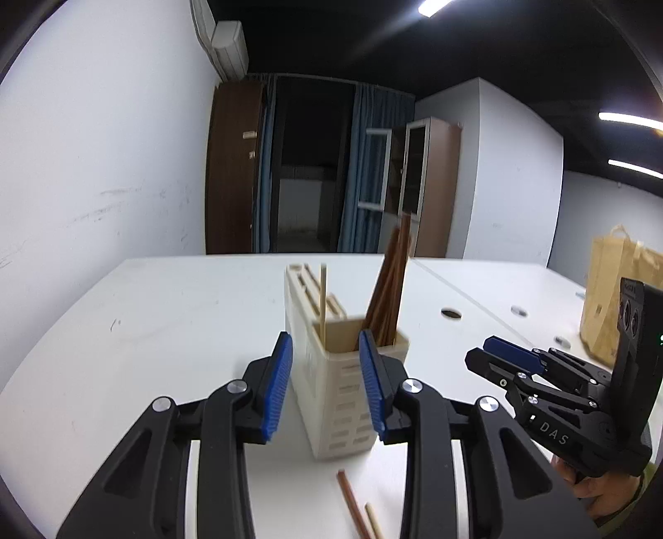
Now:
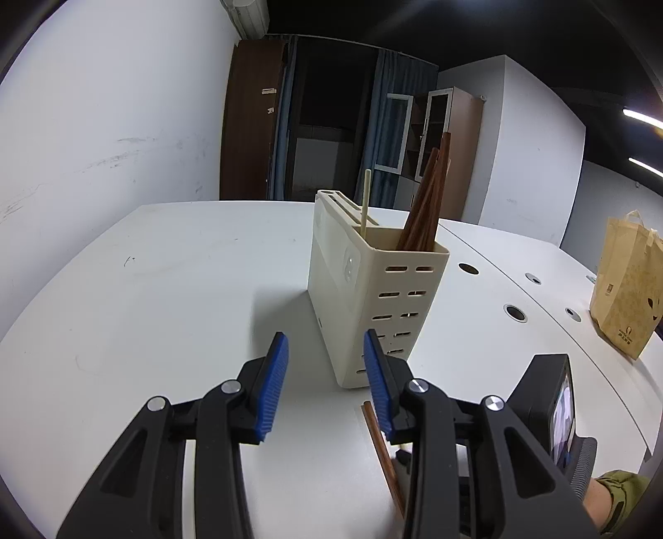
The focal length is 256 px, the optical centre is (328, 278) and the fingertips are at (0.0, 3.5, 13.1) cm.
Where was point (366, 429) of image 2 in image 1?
[341, 496]
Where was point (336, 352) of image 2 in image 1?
[310, 426]
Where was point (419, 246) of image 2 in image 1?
[380, 339]
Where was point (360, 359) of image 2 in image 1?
[329, 436]
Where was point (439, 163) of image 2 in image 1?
[400, 244]
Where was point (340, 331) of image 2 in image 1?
[311, 412]
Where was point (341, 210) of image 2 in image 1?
[303, 296]
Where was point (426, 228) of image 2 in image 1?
[387, 315]
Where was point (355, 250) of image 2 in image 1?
[313, 350]
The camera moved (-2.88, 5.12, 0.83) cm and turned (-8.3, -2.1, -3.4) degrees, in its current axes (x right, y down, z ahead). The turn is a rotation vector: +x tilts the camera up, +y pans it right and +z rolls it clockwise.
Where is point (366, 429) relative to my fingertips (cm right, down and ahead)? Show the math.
Match in image 1: (341, 496)
Lens distortion: too large to triangulate
Depth by eye ≈ 22.0 cm
Right of the camera ≈ 3.9 cm
Down from the camera ≈ 15.0 cm
From the fingertips = (right, down, depth) − fingertips = (3.9, 15.0, 22.0) − (0.0, 3.5, 13.1) = (3.9, 11.5, 8.9) cm
Would the fingertips close on that exact spot? no
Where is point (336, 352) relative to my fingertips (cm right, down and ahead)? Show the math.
Match in image 1: (310, 426)
Lens distortion: too large to triangulate
Depth by eye ≈ 26.8 cm
Right of the camera ≈ 0.9 cm
Down from the camera ≈ 8.0 cm
From the fingertips = (right, down, depth) − fingertips = (0.9, 8.0, 26.8) − (0.0, 3.5, 13.1) = (0.9, 4.5, 13.7) cm
Would the fingertips close on that exact spot? no
